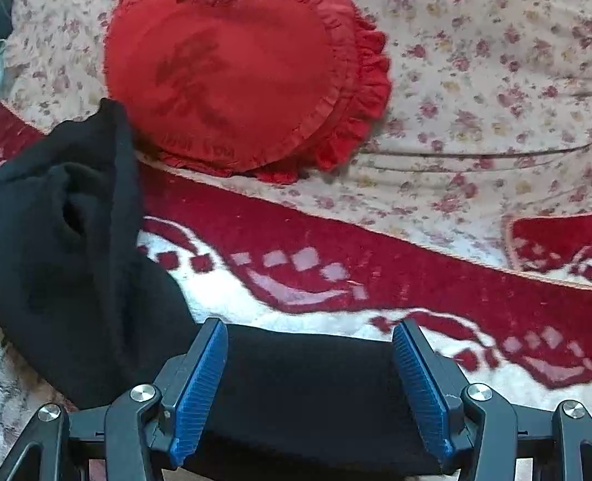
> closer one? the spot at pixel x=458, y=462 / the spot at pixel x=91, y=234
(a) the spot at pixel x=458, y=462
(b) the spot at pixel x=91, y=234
(a) the spot at pixel x=458, y=462
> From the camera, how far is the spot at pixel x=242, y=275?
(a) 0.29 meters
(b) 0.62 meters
(a) 0.29 meters
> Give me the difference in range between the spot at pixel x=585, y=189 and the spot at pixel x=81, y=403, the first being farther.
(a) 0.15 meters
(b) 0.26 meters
(b) 0.26 meters
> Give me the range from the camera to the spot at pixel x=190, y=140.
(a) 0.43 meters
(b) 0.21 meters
(a) 0.43 meters
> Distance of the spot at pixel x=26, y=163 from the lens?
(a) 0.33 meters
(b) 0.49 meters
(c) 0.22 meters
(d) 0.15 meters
(a) 0.33 meters
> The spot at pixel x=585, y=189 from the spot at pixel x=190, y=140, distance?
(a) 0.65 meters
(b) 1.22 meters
(a) 0.65 meters
